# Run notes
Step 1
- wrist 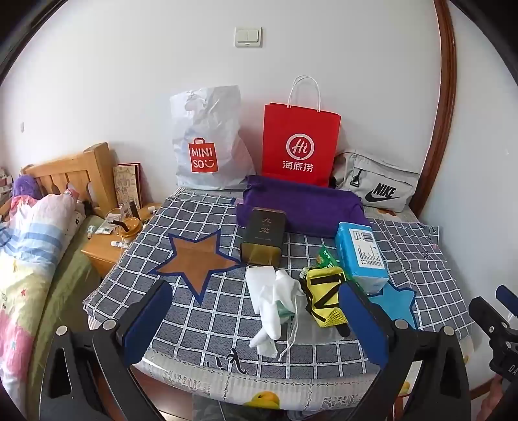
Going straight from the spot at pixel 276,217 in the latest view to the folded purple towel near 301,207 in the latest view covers 17.4 centimeters.
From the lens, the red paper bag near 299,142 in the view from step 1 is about 55.0 centimeters away.
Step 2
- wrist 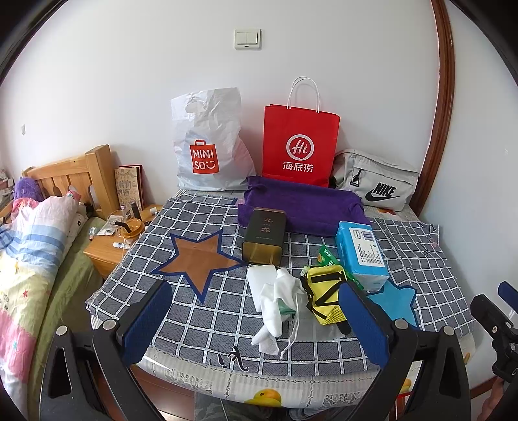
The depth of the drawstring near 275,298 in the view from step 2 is 28.2 centimeters.
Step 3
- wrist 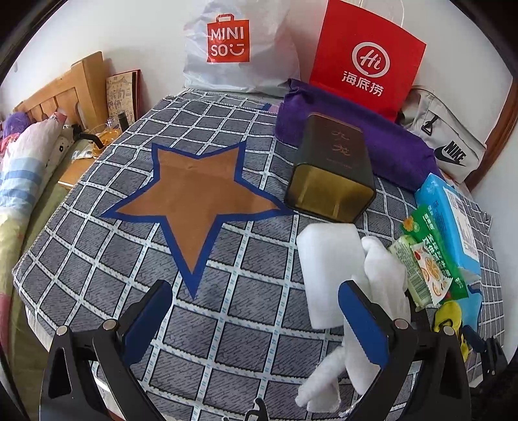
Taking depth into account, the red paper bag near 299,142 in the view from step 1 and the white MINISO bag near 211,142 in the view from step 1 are 25.8 centimeters apart.
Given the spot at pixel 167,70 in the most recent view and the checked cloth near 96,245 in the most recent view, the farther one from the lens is the spot at pixel 167,70 in the most recent view.
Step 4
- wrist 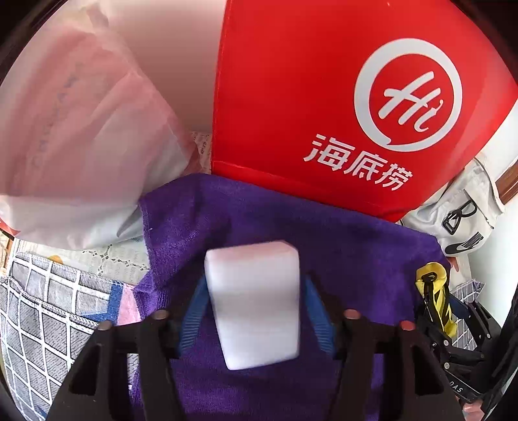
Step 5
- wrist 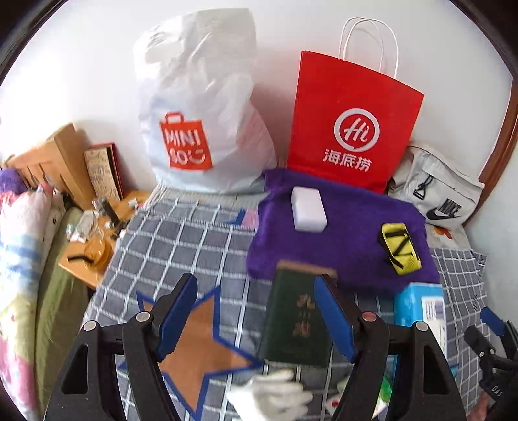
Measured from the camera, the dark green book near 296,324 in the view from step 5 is 18.9 centimeters away.
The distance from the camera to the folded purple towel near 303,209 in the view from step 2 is 57.0 centimeters.
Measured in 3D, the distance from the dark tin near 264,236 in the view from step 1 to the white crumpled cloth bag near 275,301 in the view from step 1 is 13.9 centimeters.
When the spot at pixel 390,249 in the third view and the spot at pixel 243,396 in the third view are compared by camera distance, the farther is the spot at pixel 390,249 in the third view.
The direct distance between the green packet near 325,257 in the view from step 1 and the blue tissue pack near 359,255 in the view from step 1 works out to 7.2 centimeters.
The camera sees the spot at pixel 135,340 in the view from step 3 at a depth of 6.3 centimeters.
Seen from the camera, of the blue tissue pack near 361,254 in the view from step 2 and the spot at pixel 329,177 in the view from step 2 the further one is the spot at pixel 329,177 in the view from step 2.
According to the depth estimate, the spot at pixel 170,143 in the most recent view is 27.8 centimeters from the camera.
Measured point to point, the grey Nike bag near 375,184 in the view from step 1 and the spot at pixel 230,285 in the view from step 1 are 55.3 centimeters apart.
